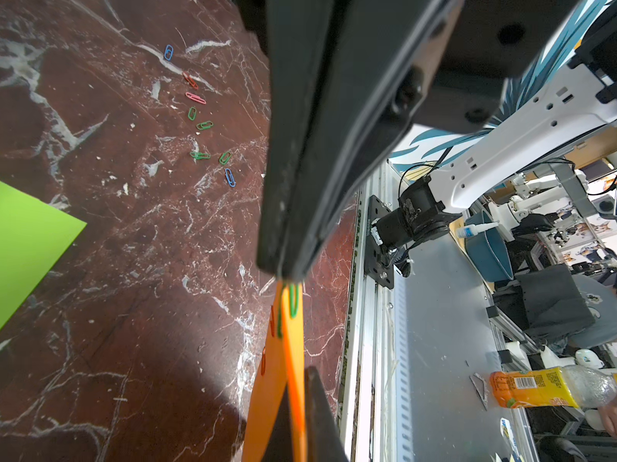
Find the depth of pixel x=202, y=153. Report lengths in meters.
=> about 0.327 meters
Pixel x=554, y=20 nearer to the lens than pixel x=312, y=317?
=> yes
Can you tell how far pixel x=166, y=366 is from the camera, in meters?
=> about 0.214 meters
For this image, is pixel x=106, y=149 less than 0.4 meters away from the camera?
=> yes
